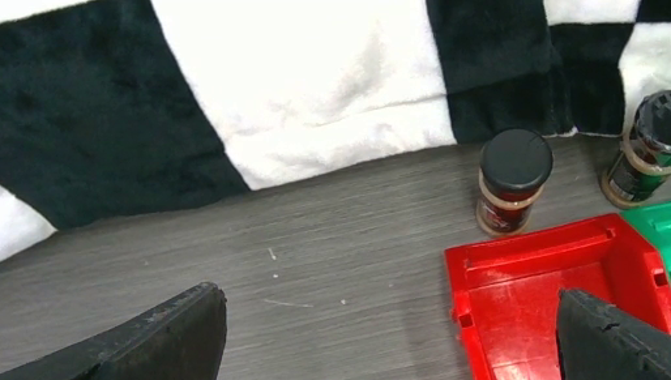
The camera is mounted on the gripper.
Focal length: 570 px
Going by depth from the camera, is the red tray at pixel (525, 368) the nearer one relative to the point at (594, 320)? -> no
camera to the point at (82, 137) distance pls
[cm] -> Roughly 36.1 centimetres from the viewpoint.
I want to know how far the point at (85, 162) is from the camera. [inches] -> About 14.8 inches.
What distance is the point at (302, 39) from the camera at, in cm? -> Around 32.4 centimetres.
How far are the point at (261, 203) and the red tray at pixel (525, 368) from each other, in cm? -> About 23.2 centimetres apart.
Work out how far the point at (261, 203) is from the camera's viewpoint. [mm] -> Estimated at 451 millimetres.
